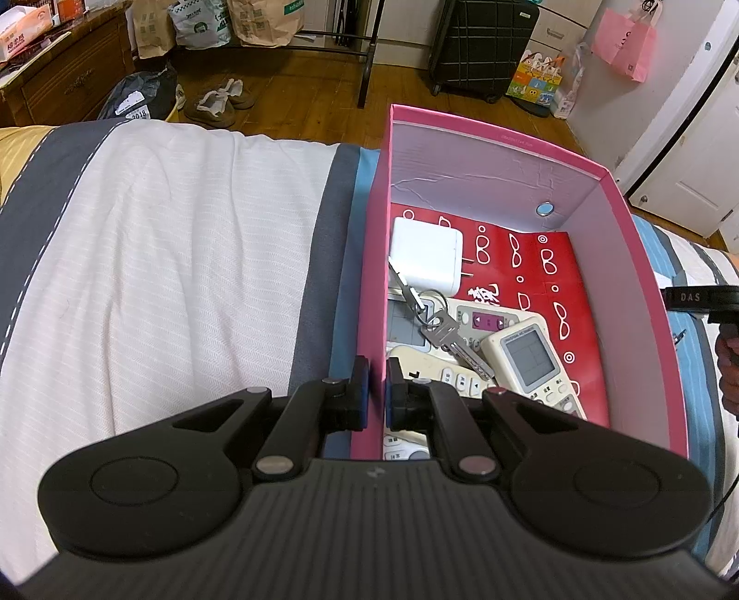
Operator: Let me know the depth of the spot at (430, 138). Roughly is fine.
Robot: around 0.25 metres
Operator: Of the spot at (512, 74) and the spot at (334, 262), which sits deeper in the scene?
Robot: the spot at (512, 74)
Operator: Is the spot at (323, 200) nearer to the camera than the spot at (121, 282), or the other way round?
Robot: the spot at (121, 282)
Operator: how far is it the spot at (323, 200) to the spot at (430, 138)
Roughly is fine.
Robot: around 0.12 metres
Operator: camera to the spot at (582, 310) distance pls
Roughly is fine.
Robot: around 0.27 metres
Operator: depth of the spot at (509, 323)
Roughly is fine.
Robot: around 0.25 metres
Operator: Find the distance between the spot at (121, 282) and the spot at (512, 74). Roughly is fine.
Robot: around 1.53 metres
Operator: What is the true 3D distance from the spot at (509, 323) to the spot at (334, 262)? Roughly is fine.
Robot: around 0.15 metres
